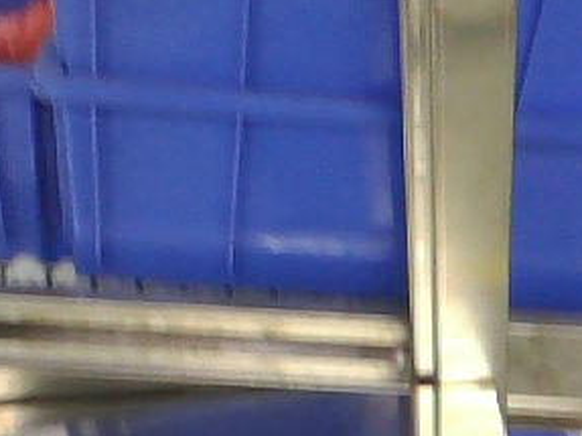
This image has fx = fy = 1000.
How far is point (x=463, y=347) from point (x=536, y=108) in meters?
0.175
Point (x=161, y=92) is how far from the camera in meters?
0.682
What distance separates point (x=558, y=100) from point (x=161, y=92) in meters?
0.273
